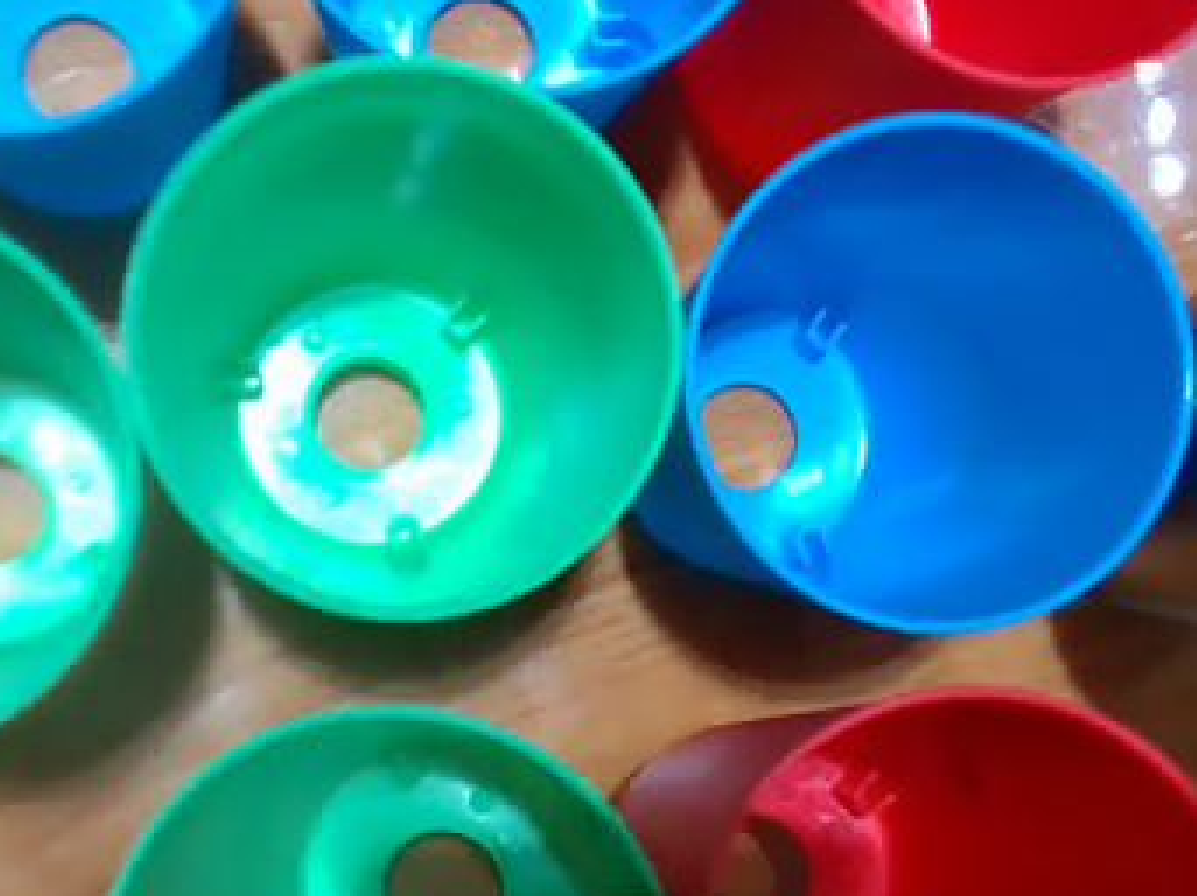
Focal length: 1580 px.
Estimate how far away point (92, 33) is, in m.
0.312
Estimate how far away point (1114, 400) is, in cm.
24.8
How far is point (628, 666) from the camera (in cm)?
32.1
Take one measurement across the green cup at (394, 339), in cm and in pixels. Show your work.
Actual size ≈ 7.6 cm
Endpoints: (127, 339), (680, 339)
Size in pixels = 680 - 127 = 553 px
